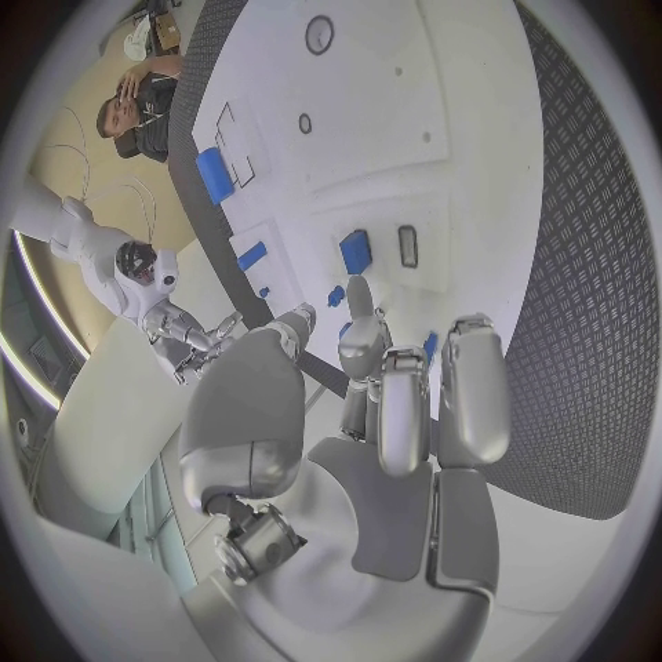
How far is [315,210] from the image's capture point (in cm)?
14.9

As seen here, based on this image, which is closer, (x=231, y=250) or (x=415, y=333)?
(x=415, y=333)

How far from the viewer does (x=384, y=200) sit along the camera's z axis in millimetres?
105

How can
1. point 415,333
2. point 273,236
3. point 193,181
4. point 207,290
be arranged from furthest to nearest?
point 207,290 > point 193,181 > point 273,236 > point 415,333

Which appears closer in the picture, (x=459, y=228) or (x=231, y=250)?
(x=459, y=228)

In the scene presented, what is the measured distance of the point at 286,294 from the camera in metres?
0.254

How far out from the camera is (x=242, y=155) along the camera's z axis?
0.459 feet

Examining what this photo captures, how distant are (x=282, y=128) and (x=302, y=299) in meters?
0.161

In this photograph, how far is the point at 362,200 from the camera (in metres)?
0.117

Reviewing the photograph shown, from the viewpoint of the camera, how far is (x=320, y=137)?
10.0cm

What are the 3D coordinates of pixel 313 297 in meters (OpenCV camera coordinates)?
(-0.024, -0.035, 0.225)

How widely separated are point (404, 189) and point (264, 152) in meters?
0.138

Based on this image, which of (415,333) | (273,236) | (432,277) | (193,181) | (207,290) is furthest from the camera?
(207,290)

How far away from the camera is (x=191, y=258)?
1223 millimetres

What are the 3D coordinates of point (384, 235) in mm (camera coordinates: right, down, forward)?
(35, -53, 118)

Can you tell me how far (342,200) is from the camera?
12.7cm

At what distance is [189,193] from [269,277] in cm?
35.9

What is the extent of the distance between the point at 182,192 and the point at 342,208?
56.0 centimetres

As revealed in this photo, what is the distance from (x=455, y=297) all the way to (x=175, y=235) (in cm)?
182.3

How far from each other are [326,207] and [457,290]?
111 mm

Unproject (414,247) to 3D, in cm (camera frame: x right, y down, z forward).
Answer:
(5.2, -4.4, 10.7)

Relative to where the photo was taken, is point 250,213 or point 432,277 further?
point 250,213

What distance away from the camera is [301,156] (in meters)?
0.120
